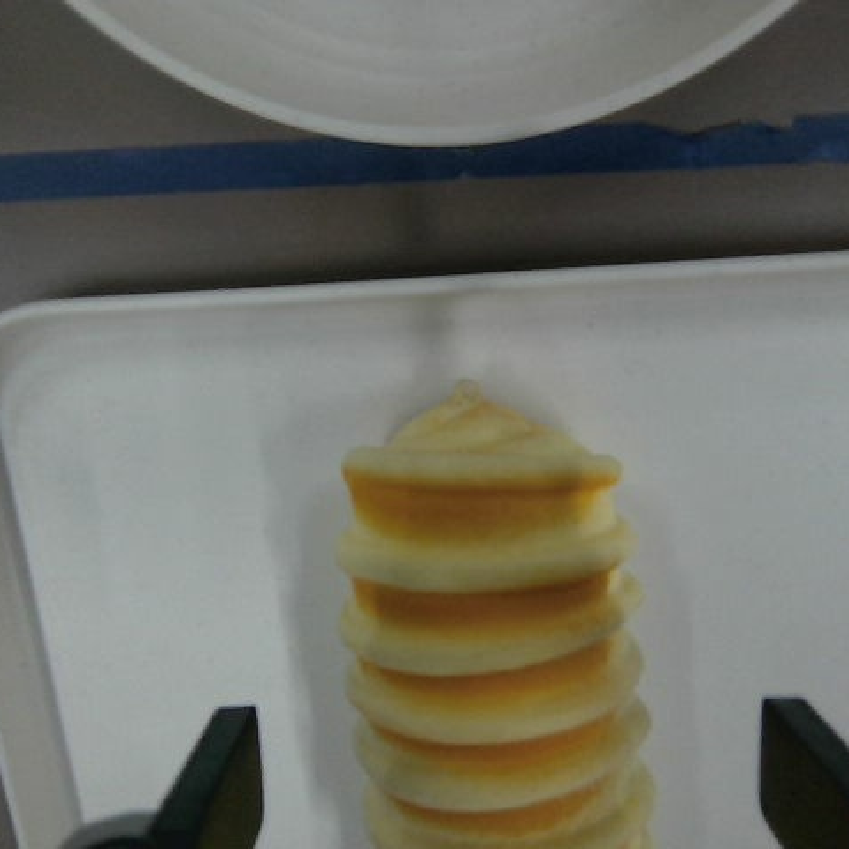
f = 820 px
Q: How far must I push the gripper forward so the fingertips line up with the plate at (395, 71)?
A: 1.7 cm
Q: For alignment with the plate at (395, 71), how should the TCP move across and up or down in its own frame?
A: left 2.1 cm; up 12.7 cm
